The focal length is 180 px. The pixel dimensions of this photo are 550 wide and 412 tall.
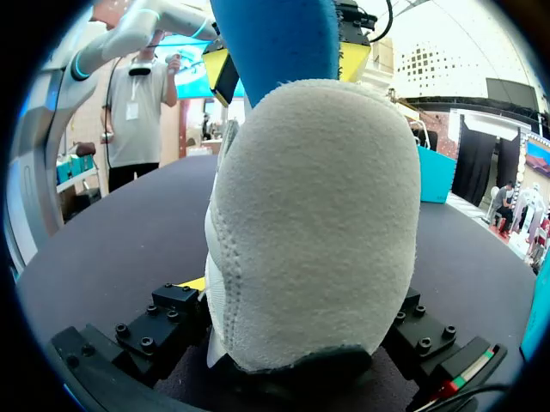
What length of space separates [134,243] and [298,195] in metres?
0.217

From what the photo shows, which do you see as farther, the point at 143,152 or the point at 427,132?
the point at 427,132

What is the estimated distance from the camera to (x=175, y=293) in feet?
0.212

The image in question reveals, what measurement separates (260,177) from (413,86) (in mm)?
7371

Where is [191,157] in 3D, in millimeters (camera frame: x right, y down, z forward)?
(-453, -254, 745)

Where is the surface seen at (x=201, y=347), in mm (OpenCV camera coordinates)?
(-52, 83, 78)

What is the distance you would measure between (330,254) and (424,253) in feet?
0.731

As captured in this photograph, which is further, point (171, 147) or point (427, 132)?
point (427, 132)

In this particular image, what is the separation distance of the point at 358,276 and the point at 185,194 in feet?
1.119

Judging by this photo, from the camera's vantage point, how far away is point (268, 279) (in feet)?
0.138

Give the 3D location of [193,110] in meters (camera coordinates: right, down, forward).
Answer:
(-2.286, -2.477, 3.511)

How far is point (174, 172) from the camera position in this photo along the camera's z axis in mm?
474

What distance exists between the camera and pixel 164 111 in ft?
9.376

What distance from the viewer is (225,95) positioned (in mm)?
92

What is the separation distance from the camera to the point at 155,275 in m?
0.122

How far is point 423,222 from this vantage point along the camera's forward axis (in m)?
0.268

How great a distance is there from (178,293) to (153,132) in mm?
1116

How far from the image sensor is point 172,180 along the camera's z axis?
0.386 meters

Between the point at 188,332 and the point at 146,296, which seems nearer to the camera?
the point at 188,332

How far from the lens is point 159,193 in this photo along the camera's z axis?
0.304 m

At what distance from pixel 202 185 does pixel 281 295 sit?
370mm

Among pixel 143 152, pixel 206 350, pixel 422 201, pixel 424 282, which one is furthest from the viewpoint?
pixel 143 152

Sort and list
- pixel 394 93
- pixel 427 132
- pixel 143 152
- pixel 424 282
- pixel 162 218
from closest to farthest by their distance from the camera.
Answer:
1. pixel 424 282
2. pixel 162 218
3. pixel 143 152
4. pixel 427 132
5. pixel 394 93
